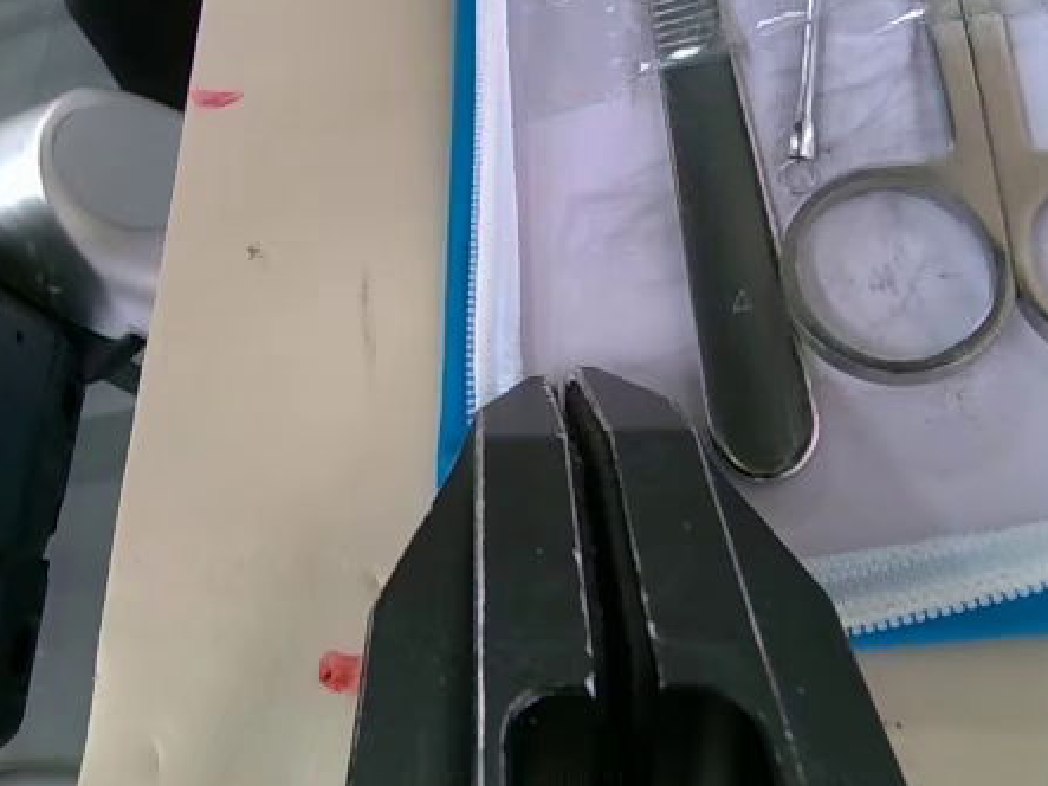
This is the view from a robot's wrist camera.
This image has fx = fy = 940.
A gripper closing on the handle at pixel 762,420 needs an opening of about one centimetre.
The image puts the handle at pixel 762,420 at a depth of ten centimetres.
